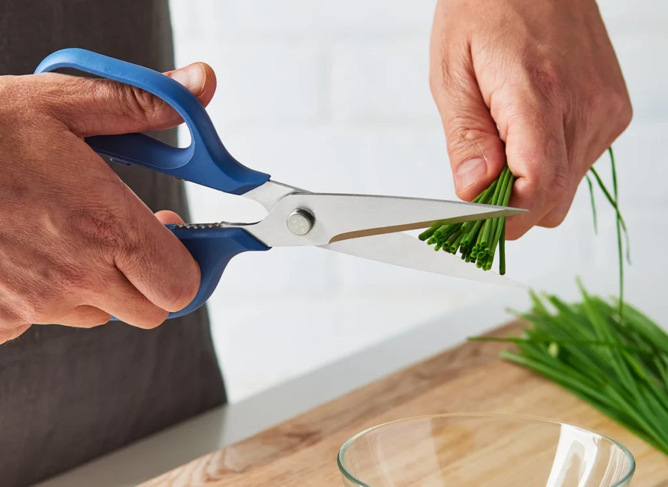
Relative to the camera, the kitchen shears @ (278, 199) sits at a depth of 472 millimetres.
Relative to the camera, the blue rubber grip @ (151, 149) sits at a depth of 461 millimetres.
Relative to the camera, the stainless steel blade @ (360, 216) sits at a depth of 458 millimetres.
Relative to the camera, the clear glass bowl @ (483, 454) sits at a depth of 512 millimetres.
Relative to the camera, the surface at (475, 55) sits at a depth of 518 millimetres.
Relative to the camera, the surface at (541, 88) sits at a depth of 503 millimetres.
